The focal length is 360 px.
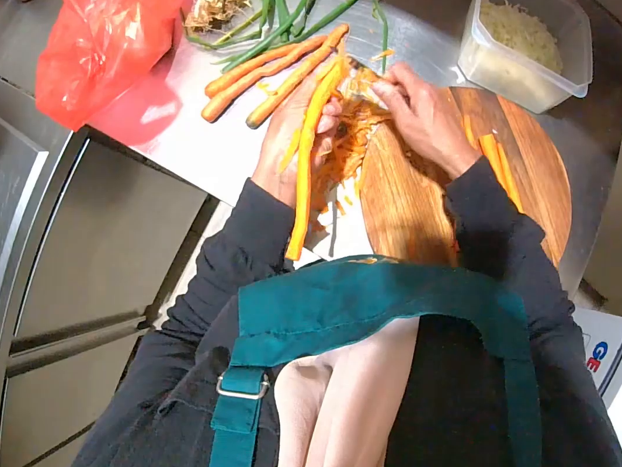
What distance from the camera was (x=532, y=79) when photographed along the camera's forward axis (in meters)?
0.390

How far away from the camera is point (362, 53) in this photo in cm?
48.3

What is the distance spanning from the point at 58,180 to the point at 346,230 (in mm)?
501

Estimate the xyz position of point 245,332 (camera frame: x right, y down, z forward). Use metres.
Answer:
(-0.046, 0.070, 0.244)

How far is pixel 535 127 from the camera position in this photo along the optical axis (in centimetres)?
43.7

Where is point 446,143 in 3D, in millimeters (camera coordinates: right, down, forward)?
(130, -86, 321)

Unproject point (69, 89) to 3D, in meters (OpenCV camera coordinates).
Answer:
(-0.290, -0.179, 0.339)

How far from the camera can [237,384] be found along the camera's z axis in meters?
0.197

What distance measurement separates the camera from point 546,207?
1.406ft

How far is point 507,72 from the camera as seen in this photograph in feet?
1.319

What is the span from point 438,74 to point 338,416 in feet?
1.574

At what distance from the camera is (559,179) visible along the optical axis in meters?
0.426

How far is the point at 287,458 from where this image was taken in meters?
0.139

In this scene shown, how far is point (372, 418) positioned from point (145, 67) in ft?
1.731

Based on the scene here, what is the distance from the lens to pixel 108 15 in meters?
0.374
